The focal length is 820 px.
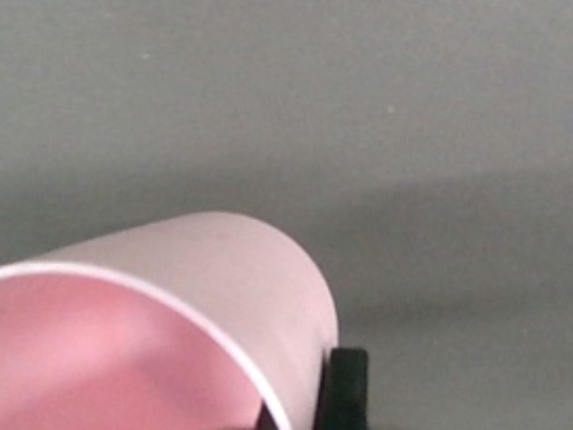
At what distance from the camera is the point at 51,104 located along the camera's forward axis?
0.262 meters

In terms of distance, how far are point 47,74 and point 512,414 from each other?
192 millimetres

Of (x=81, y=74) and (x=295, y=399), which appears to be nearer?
(x=295, y=399)

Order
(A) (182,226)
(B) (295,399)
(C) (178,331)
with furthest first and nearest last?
(C) (178,331) → (A) (182,226) → (B) (295,399)

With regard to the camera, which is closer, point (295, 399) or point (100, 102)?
point (295, 399)

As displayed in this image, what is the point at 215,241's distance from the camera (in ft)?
0.537

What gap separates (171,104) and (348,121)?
56mm

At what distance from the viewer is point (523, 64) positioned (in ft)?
0.835

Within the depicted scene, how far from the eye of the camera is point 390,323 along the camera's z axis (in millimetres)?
278

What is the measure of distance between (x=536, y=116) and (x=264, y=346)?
0.159 metres

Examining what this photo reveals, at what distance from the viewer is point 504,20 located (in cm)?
25.1

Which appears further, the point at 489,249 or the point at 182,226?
the point at 489,249

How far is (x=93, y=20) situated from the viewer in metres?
0.255

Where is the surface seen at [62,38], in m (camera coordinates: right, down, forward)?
(-0.070, -0.055, 0.257)

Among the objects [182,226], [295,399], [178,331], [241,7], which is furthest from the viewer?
[241,7]

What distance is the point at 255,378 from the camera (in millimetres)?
132

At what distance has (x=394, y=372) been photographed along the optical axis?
28.2 cm

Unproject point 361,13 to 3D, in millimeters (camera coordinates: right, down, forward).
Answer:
(24, -64, 252)

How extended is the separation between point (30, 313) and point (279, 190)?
112 mm

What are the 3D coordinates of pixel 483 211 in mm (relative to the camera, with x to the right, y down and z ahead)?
(65, -1, 267)

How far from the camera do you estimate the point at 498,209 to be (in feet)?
0.876

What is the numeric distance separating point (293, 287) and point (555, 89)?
0.134 meters

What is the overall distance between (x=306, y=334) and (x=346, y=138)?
116 mm
